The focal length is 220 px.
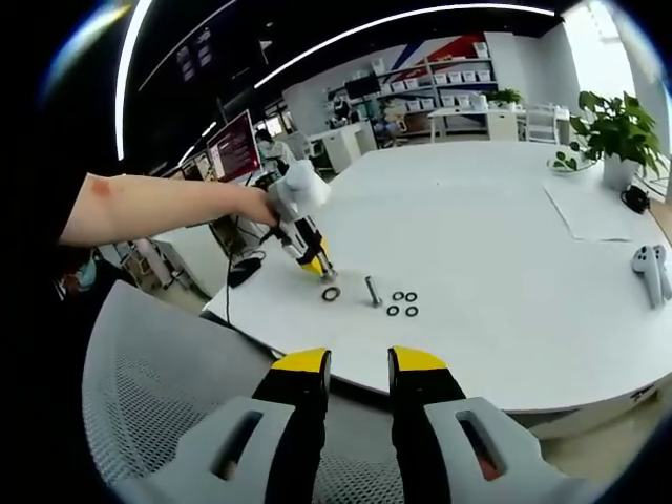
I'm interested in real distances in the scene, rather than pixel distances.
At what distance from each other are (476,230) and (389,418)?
0.38m

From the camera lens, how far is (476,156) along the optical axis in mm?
731

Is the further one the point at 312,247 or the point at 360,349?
the point at 312,247

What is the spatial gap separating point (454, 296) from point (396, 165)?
2.388 feet

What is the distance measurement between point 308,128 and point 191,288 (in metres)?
4.92

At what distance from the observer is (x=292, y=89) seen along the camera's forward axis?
15.329ft

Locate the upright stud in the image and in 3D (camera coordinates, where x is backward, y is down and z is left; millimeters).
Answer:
(373, 291), at (-326, 59, -33)

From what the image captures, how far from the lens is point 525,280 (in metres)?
0.27

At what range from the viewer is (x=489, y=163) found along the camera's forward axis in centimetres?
65.2

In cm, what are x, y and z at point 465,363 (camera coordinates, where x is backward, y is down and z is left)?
(-21.8, 13.7, -13.9)

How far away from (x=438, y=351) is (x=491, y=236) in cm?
25.9

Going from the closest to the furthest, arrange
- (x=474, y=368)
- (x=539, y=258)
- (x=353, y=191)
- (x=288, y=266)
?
(x=474, y=368) < (x=539, y=258) < (x=288, y=266) < (x=353, y=191)

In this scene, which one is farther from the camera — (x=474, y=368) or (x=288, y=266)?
(x=288, y=266)

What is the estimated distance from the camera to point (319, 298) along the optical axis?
39.6 cm

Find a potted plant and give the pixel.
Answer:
(614, 130)

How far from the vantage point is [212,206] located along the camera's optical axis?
25.9 cm

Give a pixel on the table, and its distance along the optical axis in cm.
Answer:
(504,242), 34.8 cm

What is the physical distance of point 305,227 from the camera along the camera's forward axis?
0.38 meters

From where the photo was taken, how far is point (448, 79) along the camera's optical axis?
350.8 centimetres

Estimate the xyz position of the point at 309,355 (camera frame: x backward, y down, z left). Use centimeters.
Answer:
(-9.9, 5.1, 2.1)

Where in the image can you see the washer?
[331,294]
